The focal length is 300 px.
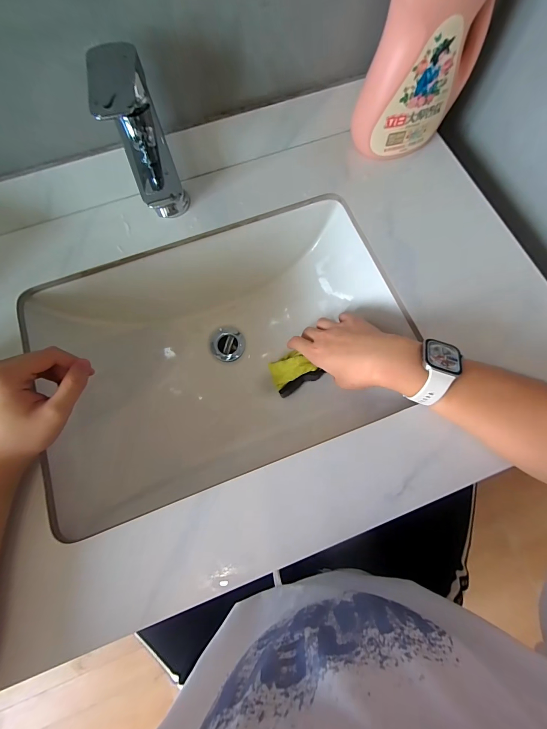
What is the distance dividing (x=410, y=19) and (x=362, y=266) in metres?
0.239

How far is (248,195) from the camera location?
0.409 meters

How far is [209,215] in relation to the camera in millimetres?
399

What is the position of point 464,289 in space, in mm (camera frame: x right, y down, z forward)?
(235, -92, 366)

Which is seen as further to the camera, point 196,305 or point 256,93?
point 196,305

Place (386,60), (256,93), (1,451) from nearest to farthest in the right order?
(1,451)
(386,60)
(256,93)

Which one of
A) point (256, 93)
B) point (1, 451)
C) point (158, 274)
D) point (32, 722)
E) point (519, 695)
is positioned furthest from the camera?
point (32, 722)

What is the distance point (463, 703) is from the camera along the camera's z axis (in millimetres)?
183

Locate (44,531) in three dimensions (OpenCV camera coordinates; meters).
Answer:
(-0.227, 0.166, 0.296)

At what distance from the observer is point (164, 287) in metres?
0.487

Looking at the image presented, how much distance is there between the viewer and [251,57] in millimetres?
330

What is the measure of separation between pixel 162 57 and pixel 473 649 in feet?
1.934

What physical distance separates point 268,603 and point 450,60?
0.709 meters

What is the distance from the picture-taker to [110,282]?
443 millimetres

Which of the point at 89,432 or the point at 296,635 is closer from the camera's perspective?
the point at 296,635

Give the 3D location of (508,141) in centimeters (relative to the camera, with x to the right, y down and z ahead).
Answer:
(33.2, -31.6, 42.2)

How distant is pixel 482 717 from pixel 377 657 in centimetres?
7.0

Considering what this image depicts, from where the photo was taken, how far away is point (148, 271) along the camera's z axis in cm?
46.4

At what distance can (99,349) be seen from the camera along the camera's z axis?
463 millimetres

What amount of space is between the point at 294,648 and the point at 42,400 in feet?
1.076

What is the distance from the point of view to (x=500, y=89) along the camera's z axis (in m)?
0.406

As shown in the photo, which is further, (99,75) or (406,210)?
(406,210)

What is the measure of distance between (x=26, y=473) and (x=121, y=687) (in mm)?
1285
